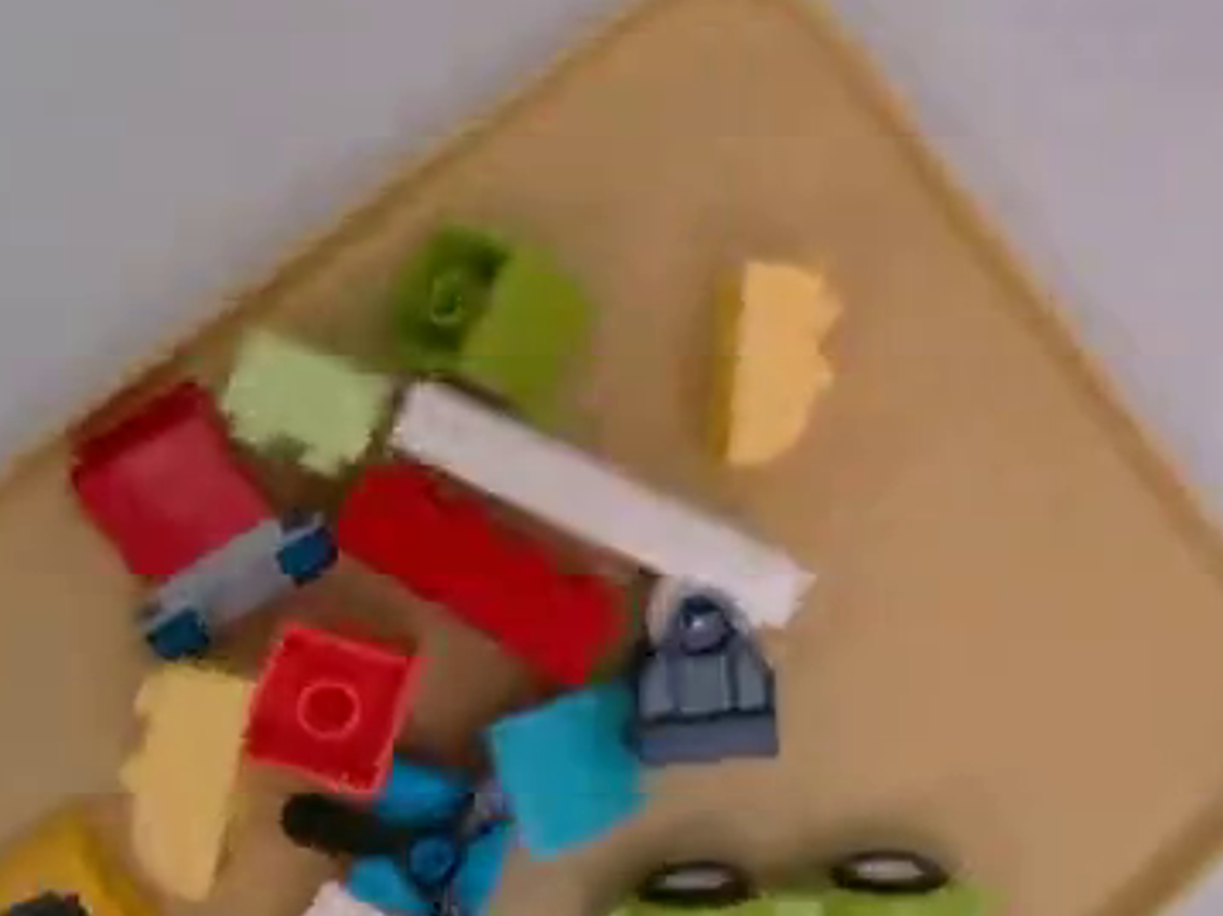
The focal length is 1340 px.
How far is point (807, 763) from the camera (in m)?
0.34
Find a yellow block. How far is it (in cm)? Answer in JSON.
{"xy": [56, 859], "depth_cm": 30.0}
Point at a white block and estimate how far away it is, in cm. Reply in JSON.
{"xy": [551, 480], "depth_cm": 29.5}
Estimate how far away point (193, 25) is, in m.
0.33
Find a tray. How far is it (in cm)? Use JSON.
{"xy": [1043, 685], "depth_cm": 35.3}
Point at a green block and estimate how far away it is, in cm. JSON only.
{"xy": [490, 319], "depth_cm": 30.2}
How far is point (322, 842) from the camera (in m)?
0.30
